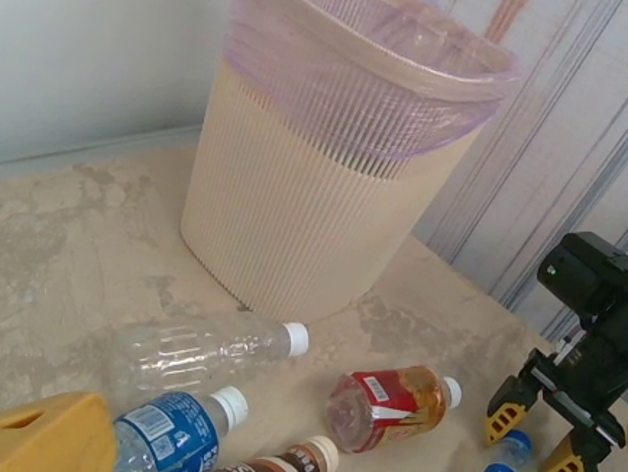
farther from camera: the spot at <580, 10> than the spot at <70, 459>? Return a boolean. True
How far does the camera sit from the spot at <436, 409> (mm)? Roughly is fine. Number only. 501
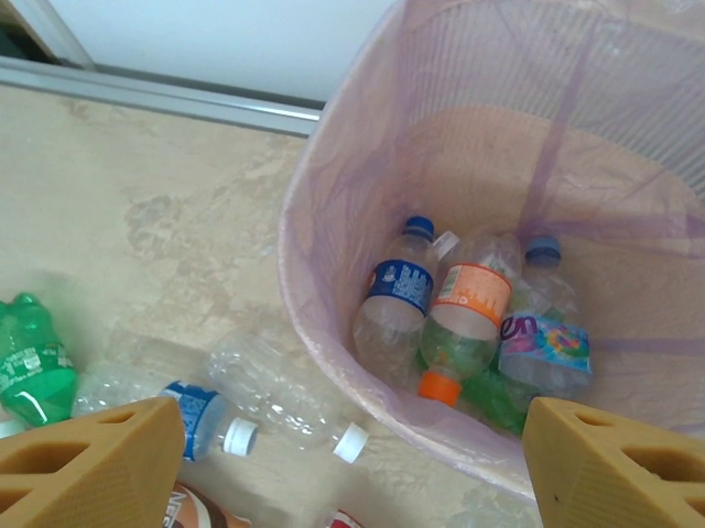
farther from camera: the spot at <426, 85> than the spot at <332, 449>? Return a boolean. False
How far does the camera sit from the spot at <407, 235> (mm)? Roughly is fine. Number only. 423
